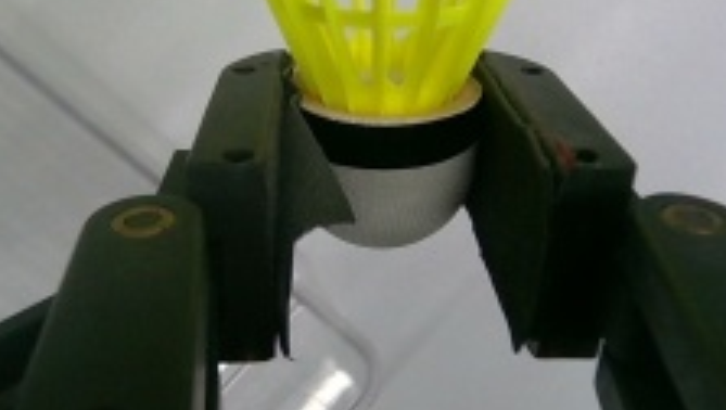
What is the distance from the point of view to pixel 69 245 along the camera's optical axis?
0.20 metres

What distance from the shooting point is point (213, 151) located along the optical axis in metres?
0.08

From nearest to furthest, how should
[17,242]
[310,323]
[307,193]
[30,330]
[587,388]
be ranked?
[30,330]
[307,193]
[17,242]
[310,323]
[587,388]

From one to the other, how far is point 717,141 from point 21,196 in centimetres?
22.5

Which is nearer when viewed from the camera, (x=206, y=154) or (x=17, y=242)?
(x=206, y=154)

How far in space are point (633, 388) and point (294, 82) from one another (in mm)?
60

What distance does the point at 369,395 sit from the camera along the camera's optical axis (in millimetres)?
232

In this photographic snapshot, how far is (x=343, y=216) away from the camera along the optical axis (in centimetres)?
9.8

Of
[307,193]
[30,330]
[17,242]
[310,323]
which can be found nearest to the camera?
[30,330]

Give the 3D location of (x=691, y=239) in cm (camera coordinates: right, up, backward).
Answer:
(3.5, -0.4, -7.6)

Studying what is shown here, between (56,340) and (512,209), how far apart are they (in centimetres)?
5.7

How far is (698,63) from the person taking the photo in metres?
0.24

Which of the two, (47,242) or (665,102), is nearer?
(47,242)

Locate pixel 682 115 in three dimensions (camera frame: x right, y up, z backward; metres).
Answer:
(0.109, 0.031, -0.241)

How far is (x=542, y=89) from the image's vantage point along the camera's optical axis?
0.10 meters

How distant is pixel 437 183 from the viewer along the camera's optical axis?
102 mm

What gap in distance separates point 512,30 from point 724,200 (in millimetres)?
100

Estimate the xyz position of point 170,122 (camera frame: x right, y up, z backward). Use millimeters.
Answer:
(-55, 24, -201)

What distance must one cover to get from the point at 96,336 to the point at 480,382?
19.6 centimetres

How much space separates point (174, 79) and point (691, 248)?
6.24 inches

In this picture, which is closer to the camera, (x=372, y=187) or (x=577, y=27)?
(x=372, y=187)

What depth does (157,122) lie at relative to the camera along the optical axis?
201mm

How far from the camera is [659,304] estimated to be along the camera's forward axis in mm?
71
